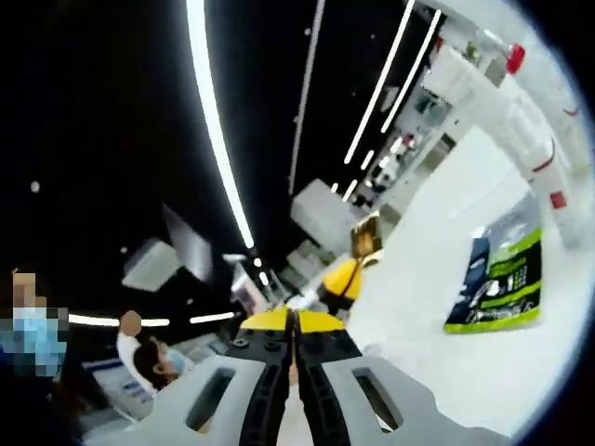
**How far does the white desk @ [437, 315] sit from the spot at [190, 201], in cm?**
317.5 centimetres

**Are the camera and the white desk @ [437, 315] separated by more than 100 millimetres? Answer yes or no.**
Yes

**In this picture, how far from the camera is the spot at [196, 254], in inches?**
35.9 inches

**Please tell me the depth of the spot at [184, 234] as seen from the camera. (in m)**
0.862 metres

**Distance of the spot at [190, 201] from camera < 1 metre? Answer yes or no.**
No

